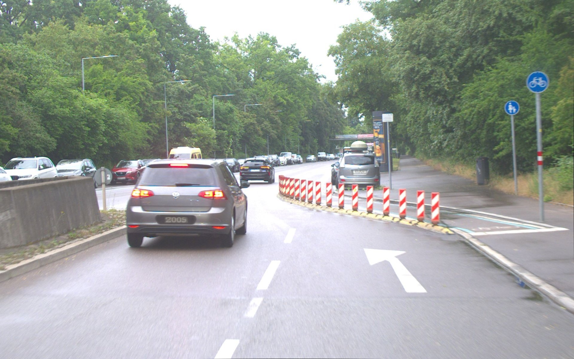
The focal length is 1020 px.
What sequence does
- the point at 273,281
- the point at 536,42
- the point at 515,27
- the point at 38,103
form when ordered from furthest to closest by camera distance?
the point at 38,103 > the point at 515,27 > the point at 536,42 > the point at 273,281

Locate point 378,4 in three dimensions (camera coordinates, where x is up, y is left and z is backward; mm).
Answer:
(9468, -5200, -56896)

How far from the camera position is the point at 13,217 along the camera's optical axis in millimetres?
14646

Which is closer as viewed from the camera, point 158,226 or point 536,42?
point 158,226

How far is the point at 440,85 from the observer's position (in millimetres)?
34995

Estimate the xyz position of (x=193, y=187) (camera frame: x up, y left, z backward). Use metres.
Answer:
(-0.17, 1.37, -15.33)

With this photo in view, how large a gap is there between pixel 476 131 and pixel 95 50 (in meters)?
49.7

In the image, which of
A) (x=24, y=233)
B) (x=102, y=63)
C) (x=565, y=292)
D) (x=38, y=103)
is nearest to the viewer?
(x=565, y=292)

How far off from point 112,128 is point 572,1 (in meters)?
35.2

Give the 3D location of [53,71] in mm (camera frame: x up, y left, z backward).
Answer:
(6225, 13839, -61221)

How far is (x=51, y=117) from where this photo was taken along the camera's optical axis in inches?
2360

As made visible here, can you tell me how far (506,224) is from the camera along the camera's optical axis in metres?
21.3

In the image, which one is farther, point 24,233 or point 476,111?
point 476,111

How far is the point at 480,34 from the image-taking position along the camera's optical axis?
117ft

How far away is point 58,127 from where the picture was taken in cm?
6088

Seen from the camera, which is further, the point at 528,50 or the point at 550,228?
the point at 528,50

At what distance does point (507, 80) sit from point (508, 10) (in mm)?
3774

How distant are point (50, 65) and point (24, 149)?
10.8 meters

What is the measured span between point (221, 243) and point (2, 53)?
42714 mm

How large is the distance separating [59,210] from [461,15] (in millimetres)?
23329

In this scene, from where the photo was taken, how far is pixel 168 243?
50.6 feet

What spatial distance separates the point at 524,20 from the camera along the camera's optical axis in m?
34.4

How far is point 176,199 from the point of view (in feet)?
50.4
